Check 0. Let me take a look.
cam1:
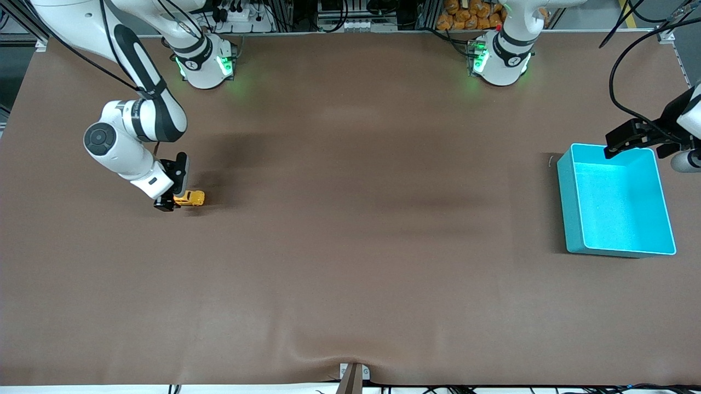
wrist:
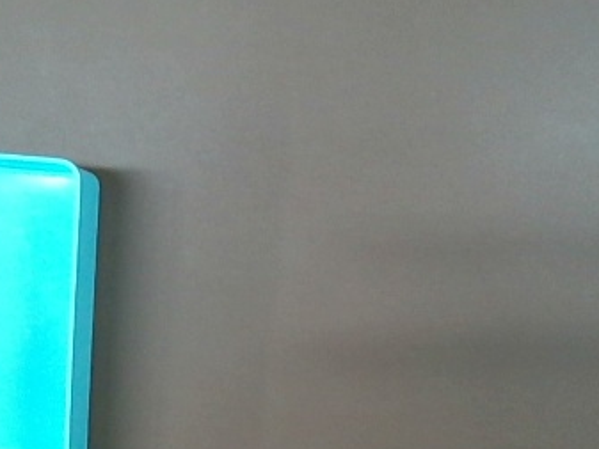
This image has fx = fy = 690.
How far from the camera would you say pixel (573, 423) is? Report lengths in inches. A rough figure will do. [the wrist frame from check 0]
25 inches.
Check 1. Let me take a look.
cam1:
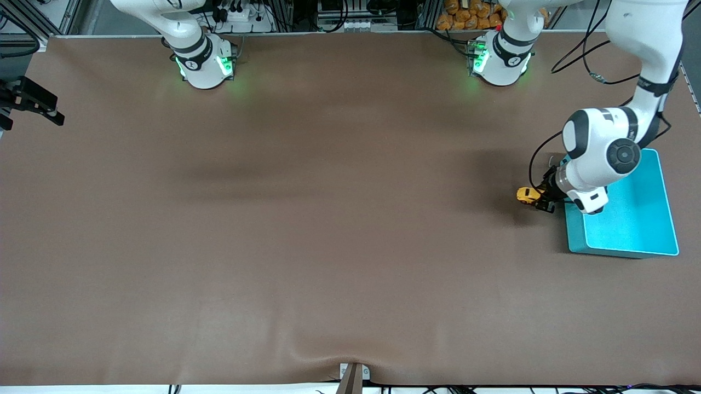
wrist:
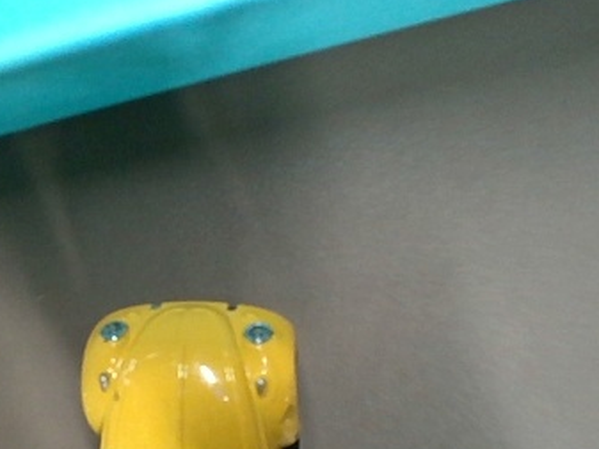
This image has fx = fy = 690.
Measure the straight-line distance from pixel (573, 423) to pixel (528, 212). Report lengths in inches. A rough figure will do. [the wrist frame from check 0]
8 inches.
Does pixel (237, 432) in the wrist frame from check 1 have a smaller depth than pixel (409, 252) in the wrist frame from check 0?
Yes.
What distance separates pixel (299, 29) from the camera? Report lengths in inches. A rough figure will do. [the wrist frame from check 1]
6 inches.
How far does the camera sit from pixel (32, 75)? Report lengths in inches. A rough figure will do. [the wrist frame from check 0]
23 inches.
